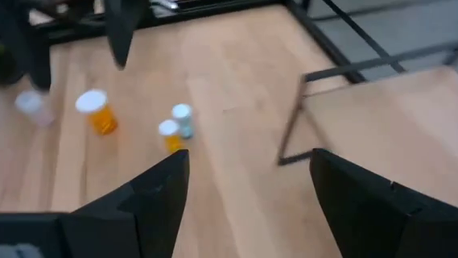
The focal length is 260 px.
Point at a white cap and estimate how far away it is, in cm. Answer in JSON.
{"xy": [91, 101], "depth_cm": 40.0}
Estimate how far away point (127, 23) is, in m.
0.200
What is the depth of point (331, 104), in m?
0.280
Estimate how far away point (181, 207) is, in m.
0.093
